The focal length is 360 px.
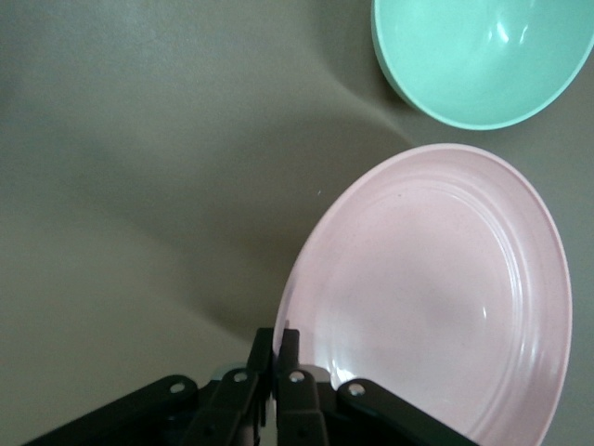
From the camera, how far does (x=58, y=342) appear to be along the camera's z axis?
0.881ft

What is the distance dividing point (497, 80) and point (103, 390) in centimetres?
36.6

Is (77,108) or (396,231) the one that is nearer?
(396,231)

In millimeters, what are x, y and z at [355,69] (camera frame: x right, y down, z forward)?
(38, -109, 248)

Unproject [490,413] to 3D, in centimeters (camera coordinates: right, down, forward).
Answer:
(10.2, 9.9, 19.1)

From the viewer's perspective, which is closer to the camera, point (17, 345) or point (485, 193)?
point (485, 193)

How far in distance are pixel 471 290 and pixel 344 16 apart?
0.19 metres

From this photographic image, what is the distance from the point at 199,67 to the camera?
0.780 feet

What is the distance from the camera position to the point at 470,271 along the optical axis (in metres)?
0.18

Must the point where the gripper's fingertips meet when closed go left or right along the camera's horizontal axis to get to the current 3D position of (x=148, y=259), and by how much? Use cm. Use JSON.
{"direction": "left", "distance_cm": 10.1}

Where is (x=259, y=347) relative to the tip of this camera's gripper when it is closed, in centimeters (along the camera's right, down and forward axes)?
(-0.6, -1.5, -2.3)

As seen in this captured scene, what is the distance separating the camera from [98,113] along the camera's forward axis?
0.24 m

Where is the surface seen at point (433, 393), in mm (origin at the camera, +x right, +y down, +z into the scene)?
(69, 86, 185)

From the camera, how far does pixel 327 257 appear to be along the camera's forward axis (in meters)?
0.16

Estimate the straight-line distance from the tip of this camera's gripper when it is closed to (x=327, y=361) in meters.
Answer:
0.02

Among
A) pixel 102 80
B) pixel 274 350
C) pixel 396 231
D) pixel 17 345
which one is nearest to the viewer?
pixel 274 350

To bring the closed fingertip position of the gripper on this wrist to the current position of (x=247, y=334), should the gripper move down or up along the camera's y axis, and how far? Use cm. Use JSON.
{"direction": "down", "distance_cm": 2.3}

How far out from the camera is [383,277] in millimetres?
171

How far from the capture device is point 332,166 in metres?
0.26

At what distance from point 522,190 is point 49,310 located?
0.32 m

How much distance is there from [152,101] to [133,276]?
12.5 centimetres

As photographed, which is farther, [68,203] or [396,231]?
[68,203]

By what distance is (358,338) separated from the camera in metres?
0.17

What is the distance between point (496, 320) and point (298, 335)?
11.1 cm

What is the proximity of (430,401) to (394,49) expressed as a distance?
0.21 meters

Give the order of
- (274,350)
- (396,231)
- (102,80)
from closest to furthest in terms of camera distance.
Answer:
(274,350) < (396,231) < (102,80)

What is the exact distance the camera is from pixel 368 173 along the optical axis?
0.15 meters
